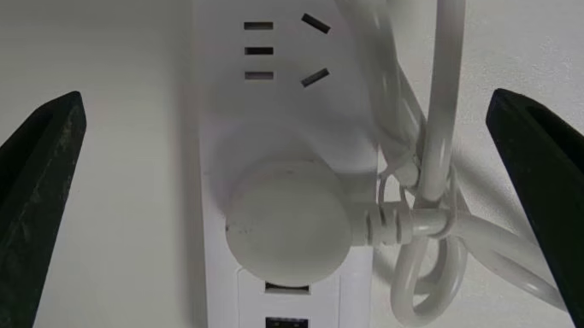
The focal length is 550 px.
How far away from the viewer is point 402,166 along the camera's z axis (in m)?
0.154

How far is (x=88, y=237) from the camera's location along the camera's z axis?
20.0cm

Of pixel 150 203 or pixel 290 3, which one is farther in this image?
pixel 150 203

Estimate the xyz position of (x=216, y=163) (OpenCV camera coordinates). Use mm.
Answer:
(-22, 0, 161)

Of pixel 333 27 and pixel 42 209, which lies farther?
pixel 333 27

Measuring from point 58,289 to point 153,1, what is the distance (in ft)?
0.388

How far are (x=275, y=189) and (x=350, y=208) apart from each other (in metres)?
0.021

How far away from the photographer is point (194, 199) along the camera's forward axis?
0.631ft

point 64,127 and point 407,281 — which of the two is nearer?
point 64,127

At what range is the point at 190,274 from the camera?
0.669 ft

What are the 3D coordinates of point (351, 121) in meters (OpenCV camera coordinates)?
(0.016, -0.012, 0.155)

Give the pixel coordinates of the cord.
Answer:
[433, 151]

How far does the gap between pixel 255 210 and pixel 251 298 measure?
0.133 feet

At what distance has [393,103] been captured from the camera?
14.6 cm

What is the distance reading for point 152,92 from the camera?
0.177m

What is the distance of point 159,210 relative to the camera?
0.194 m

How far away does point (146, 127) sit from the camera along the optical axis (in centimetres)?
18.2

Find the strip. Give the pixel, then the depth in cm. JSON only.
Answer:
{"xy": [286, 66], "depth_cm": 15.0}

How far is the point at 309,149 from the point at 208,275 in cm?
5.1
